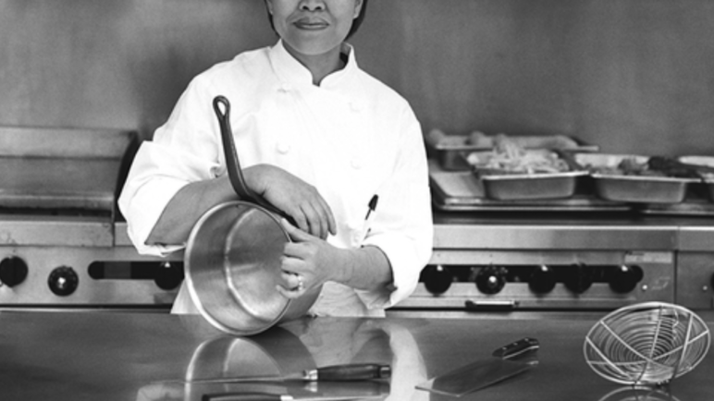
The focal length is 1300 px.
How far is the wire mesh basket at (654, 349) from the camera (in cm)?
198.4
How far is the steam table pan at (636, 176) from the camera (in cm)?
361.9
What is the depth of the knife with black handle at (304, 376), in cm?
197.5
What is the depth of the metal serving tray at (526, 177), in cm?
361.1
